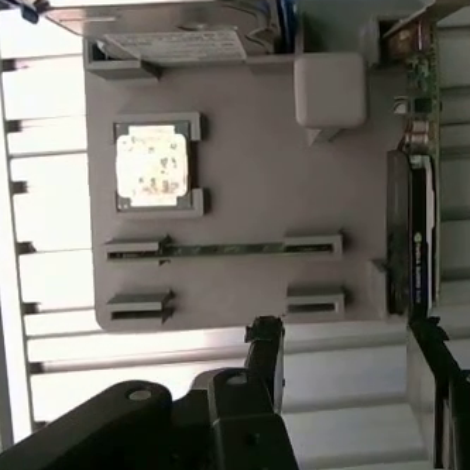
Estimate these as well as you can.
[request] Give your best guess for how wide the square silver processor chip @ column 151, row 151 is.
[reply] 0.045 m
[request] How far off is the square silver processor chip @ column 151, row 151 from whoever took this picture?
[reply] 0.343 m
